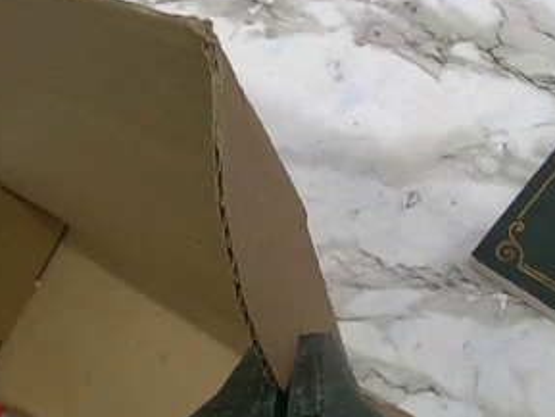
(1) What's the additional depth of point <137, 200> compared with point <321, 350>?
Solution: 0.090 m
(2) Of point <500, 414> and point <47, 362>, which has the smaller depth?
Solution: point <500, 414>
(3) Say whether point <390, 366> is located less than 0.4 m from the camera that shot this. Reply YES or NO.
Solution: YES
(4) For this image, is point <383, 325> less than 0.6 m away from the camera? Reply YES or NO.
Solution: YES
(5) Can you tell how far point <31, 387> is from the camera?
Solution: 0.313 m
